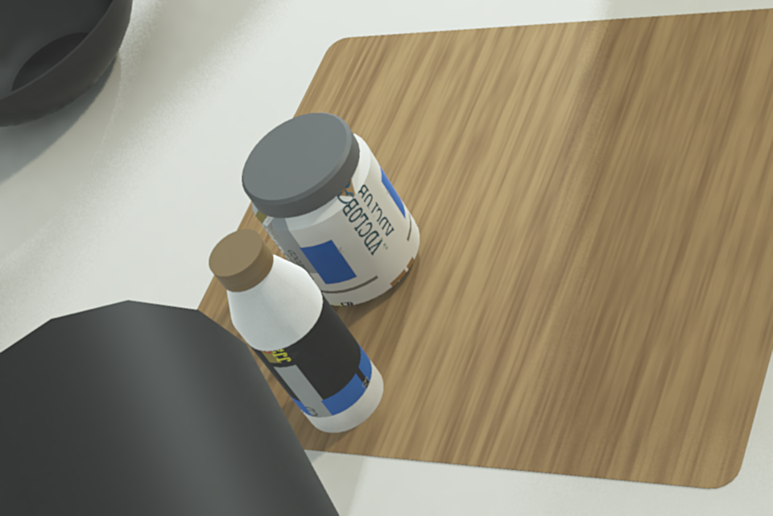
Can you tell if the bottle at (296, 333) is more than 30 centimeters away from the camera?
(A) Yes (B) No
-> (A)
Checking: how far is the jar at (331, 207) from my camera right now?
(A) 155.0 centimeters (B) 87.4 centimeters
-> (B)
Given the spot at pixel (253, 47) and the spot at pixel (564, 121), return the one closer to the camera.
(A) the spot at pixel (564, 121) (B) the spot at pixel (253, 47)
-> (A)
